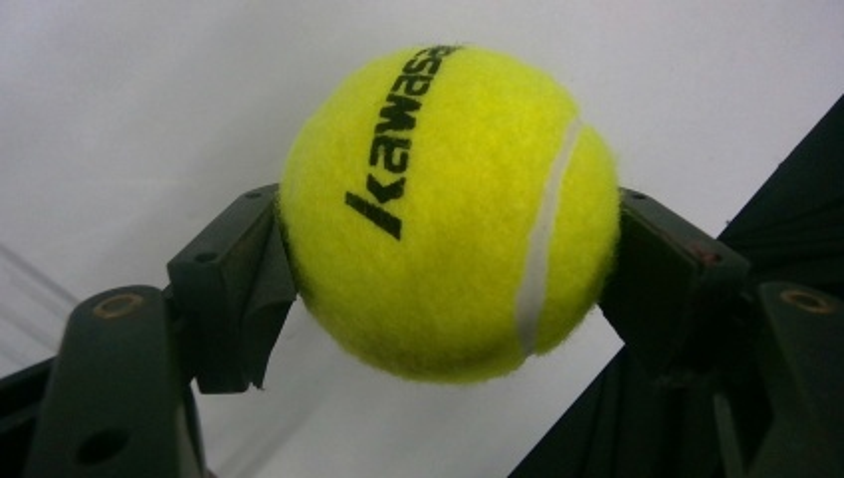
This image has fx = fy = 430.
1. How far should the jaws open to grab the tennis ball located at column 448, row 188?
Something like 6.9 cm.
